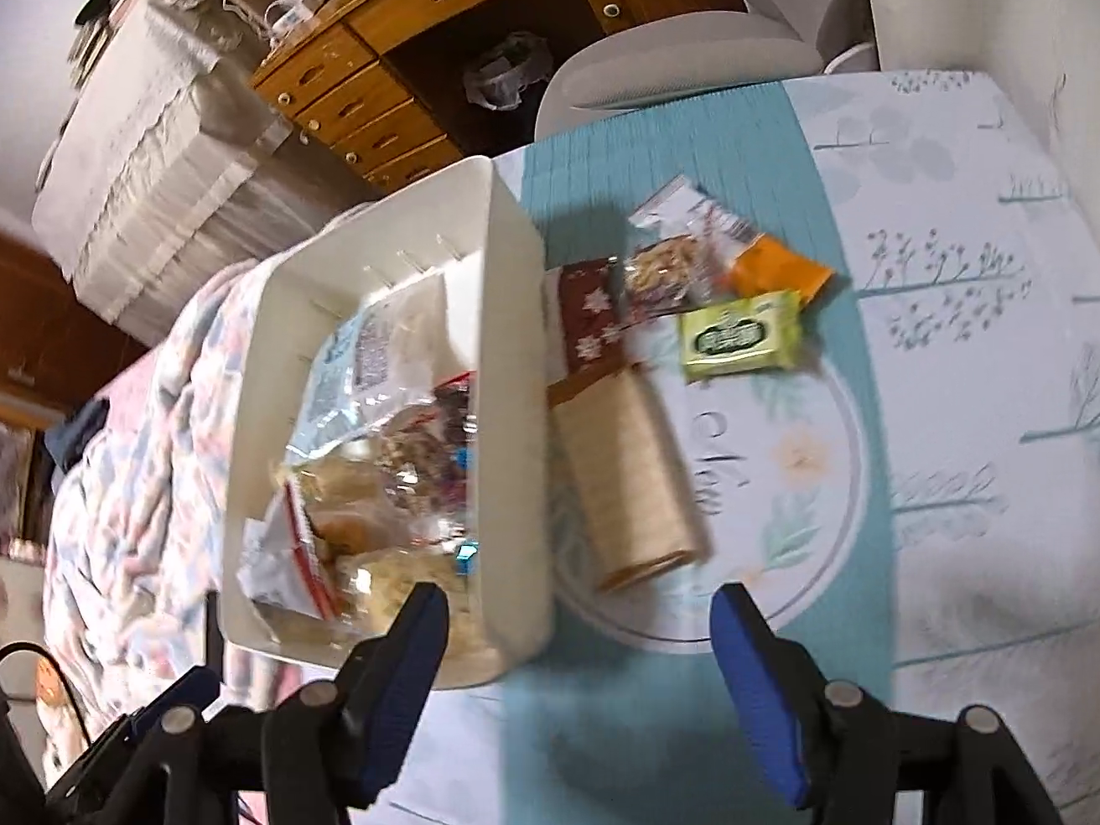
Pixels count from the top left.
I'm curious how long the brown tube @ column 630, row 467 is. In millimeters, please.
114mm
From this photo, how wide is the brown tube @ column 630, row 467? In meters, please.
0.062m
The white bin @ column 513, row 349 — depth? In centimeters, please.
28.2cm
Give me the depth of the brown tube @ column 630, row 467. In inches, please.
11.0in
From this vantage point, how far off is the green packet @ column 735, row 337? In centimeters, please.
26.1cm
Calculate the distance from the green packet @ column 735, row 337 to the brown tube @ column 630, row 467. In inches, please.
3.6in
